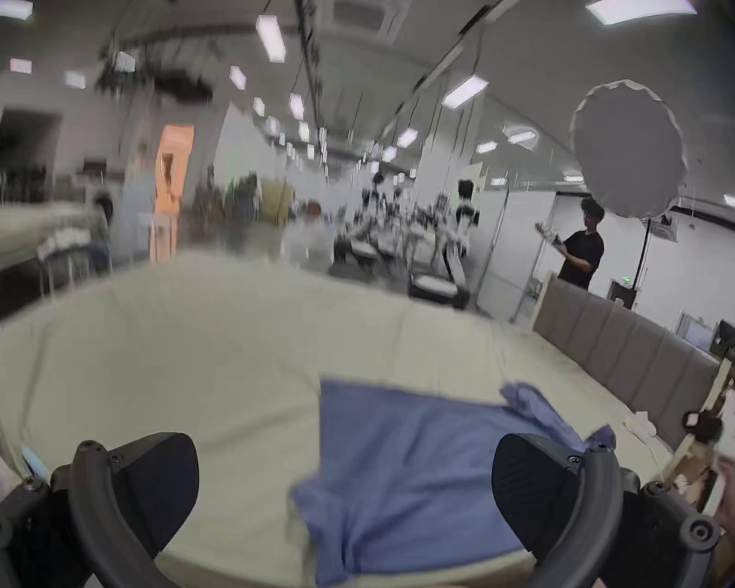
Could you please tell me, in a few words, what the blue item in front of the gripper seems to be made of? Soft fabric
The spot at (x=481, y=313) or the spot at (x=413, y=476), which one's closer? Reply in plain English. The spot at (x=413, y=476) is nearer.
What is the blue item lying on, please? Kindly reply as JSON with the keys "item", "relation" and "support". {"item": "blue cloth", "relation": "on", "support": "large pale covered surface"}
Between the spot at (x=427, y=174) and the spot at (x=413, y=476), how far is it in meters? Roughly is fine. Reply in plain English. Straight line: 6.9 meters.
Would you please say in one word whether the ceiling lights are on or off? On
